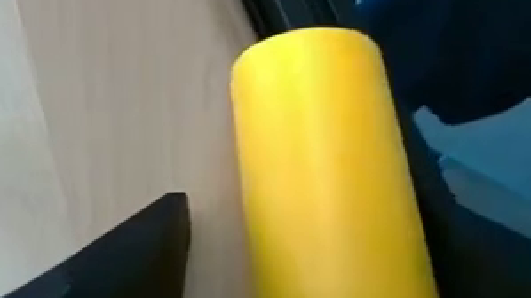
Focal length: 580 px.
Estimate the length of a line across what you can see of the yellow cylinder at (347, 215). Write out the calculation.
True size ≈ 2.8 cm
Opposite edges: (248, 227), (415, 208)
Apparent size = √((415 - 248)² + (227 - 208)²) = 168 px
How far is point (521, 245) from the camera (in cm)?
8.1
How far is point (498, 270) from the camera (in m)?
0.07
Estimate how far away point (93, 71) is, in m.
0.12
